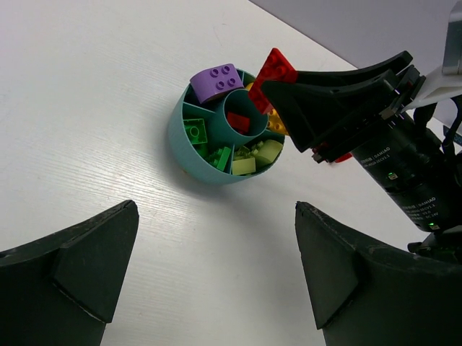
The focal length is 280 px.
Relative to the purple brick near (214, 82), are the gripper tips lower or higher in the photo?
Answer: In the photo, the gripper tips appear lower than the purple brick near (214, 82).
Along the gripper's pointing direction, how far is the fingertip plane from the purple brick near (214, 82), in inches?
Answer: The purple brick near (214, 82) is 8.3 inches ahead.
